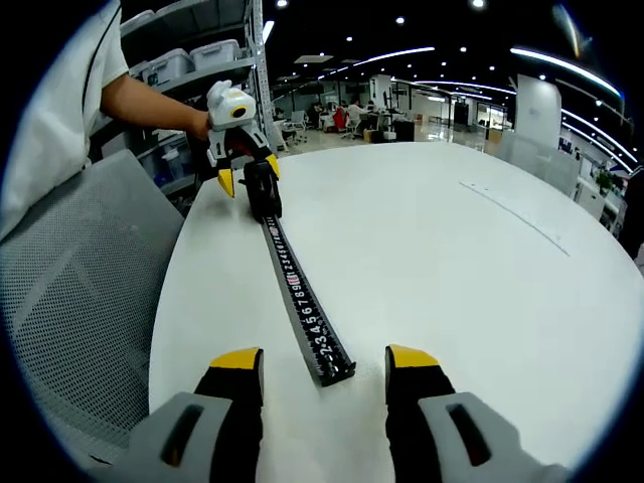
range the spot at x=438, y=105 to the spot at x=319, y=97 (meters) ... 3.5
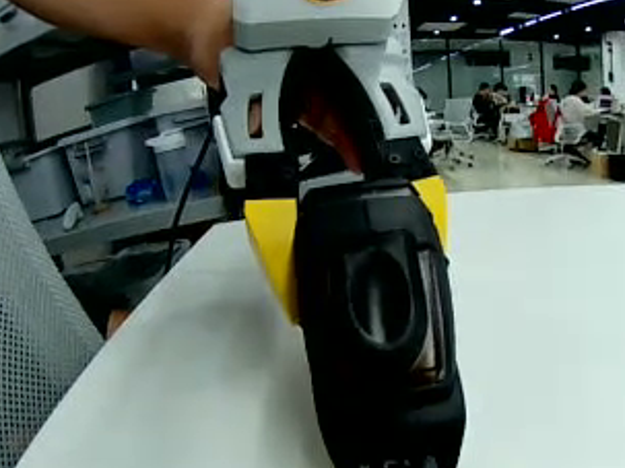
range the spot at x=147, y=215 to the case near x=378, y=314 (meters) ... 1.0
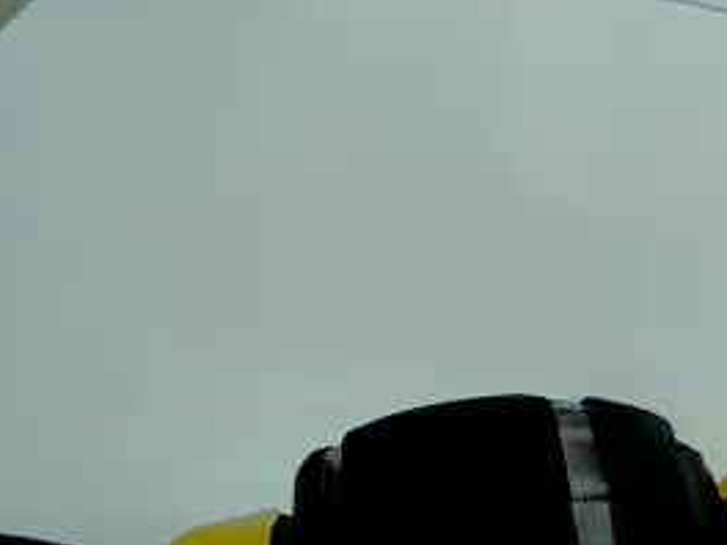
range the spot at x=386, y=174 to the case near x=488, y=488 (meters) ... 0.2
